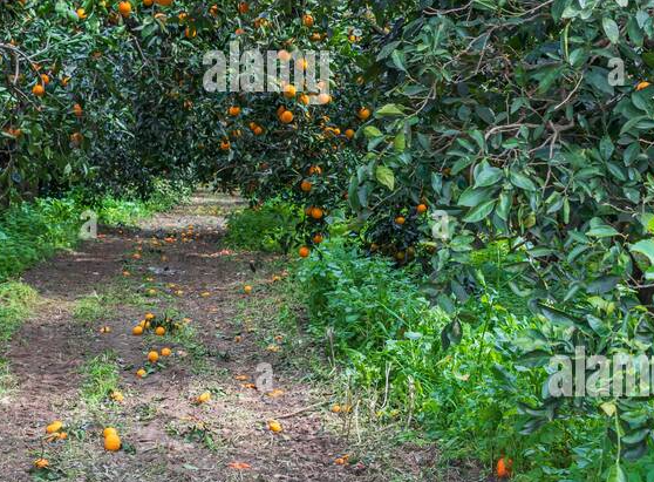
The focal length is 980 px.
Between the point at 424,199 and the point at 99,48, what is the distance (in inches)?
194

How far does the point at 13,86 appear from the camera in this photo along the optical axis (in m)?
6.22

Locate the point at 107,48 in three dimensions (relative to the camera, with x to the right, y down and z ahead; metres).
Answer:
(-1.89, -1.65, 8.25)

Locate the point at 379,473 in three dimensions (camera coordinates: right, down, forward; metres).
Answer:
(0.20, 0.91, 4.05)

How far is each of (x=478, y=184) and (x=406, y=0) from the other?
1111mm

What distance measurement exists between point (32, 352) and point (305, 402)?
198 cm

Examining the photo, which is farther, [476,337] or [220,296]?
[220,296]

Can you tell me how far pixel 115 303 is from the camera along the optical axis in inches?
306

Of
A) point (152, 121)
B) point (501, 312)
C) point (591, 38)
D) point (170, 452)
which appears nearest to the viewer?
point (591, 38)

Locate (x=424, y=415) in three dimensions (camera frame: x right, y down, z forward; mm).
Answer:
(421, 751, 4448)

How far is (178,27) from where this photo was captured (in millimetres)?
6933

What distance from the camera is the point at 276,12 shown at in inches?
221

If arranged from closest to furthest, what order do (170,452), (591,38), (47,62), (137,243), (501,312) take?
(591,38)
(170,452)
(501,312)
(47,62)
(137,243)

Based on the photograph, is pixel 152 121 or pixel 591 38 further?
pixel 152 121

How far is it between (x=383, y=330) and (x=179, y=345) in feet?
4.74

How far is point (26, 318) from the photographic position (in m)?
6.92

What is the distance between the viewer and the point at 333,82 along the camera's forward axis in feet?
24.4

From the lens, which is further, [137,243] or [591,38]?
[137,243]

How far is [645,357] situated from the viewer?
2.54 m

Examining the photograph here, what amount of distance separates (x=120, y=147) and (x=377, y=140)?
769 cm

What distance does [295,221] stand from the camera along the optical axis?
9.59 m

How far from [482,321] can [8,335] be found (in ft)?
10.3

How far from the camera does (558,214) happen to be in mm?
2841
